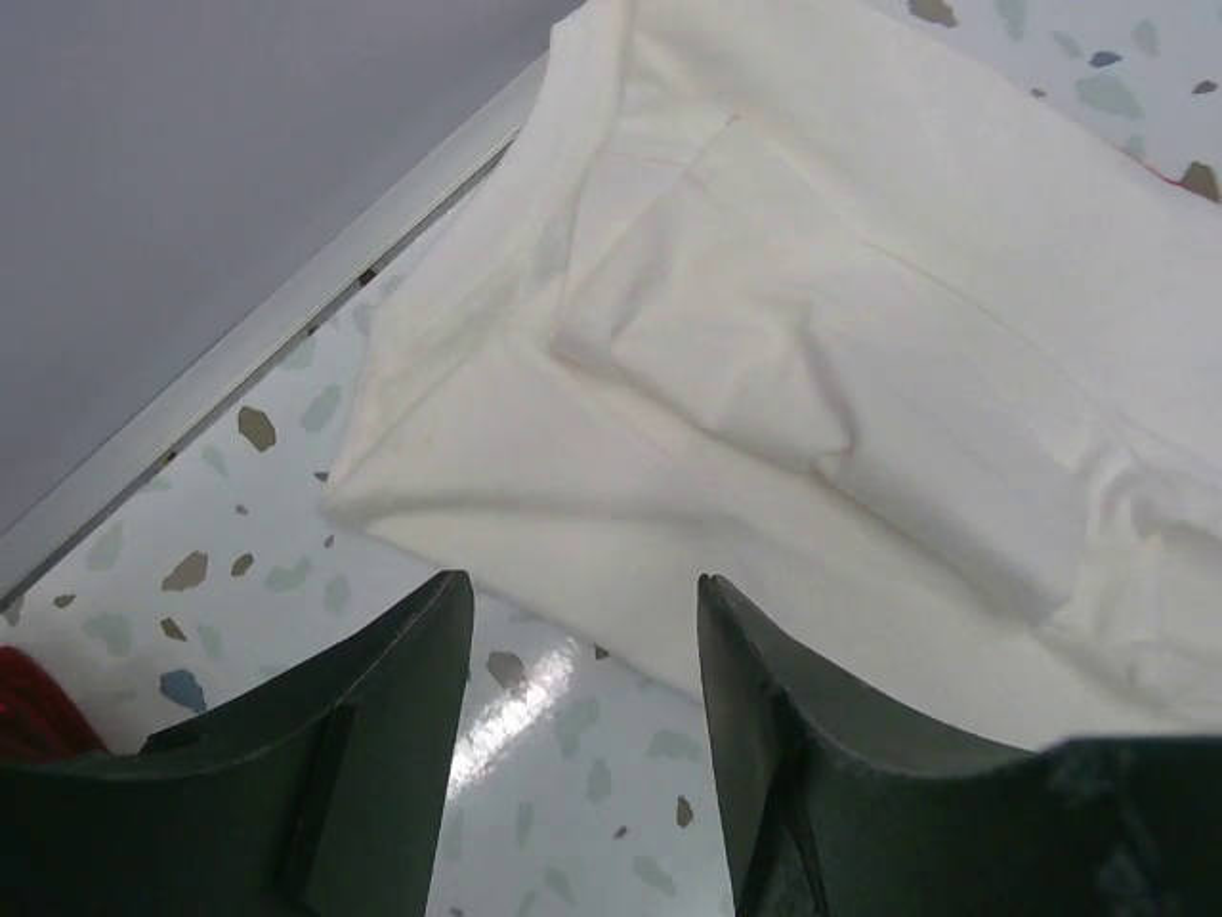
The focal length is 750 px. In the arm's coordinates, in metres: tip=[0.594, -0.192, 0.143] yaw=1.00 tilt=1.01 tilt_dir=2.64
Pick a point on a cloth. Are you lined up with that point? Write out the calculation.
Cloth: at (795, 314)
Going straight down, the gripper lands at: (635, 587)
Offset right in the picture ~ 0.061 m
Offset up in the picture ~ 0.102 m
Picture right, in the arm's axes = (cos(yaw), sin(yaw)) = (cos(1.00), sin(1.00)) = (0.540, 0.841)
Picture up, in the arm's axes = (-sin(yaw), cos(yaw)) = (-0.841, 0.540)
Move = offset right * picture right + offset up * picture up = 0.061 * (0.540, 0.841) + 0.102 * (-0.841, 0.540) = (-0.053, 0.106) m
Target = tip + move = (0.594, -0.192) + (-0.053, 0.106) = (0.541, -0.086) m
Distance to move = sqrt((-0.053)**2 + 0.106**2) = 0.119 m
Lined up (within 0.02 m)? 0.119 >= 0.02, so no
